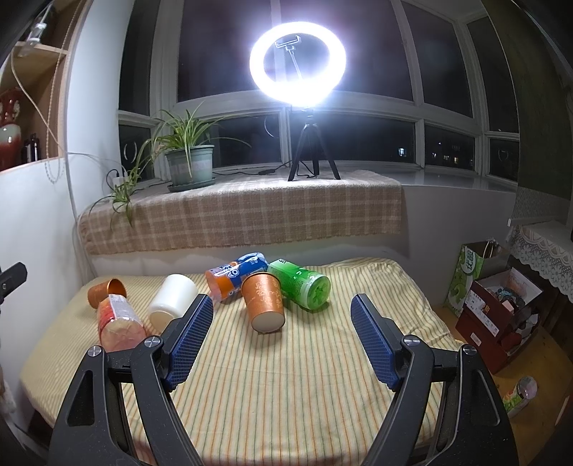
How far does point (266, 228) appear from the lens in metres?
0.499

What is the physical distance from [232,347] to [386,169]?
1283 millimetres

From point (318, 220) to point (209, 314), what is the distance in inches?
16.31

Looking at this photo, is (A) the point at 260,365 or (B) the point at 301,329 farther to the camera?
(B) the point at 301,329

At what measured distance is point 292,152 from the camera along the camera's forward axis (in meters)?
1.155

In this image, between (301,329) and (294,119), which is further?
(294,119)

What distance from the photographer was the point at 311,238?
0.514 meters

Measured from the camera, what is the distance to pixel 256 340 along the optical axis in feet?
1.026

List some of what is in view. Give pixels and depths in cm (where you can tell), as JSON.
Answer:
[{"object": "floor boxes", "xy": [497, 312]}, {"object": "blue-and-orange soda bottle", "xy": [236, 276], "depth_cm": 40.6}, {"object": "green plastic bottle", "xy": [301, 284], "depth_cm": 35.8}]

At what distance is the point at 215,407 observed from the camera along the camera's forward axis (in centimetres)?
20.0

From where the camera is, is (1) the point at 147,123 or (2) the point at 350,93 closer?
(1) the point at 147,123

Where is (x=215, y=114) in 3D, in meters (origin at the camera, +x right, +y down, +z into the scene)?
(-0.368, -0.683, 1.042)

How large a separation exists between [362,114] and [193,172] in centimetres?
107.3

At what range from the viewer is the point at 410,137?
115.9 centimetres

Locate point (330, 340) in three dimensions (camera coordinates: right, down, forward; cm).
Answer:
(7.3, 15.3, 30.2)

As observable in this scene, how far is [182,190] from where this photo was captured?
0.536m

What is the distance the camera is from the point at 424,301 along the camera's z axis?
0.356 m

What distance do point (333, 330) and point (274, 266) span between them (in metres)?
0.168
